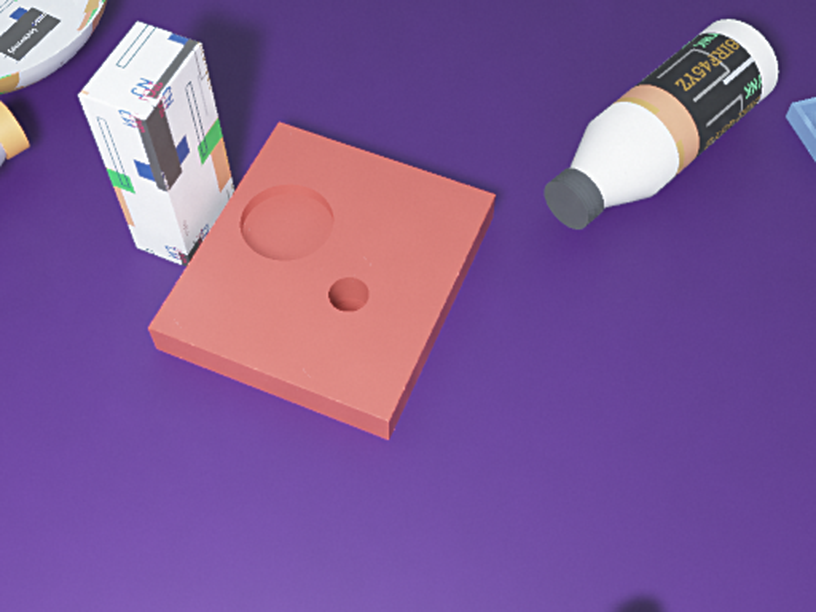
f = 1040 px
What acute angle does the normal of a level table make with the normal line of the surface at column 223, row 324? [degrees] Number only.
0

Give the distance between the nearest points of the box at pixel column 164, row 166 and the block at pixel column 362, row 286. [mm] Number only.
6

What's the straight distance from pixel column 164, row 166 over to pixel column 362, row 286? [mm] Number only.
114

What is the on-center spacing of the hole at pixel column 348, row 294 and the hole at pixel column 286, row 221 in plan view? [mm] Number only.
56

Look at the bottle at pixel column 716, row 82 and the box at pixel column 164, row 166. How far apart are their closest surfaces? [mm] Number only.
167

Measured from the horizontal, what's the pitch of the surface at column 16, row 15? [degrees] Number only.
0

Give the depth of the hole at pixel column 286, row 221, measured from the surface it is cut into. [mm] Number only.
8

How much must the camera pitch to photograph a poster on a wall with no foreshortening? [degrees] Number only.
59

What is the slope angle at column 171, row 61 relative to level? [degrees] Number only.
1

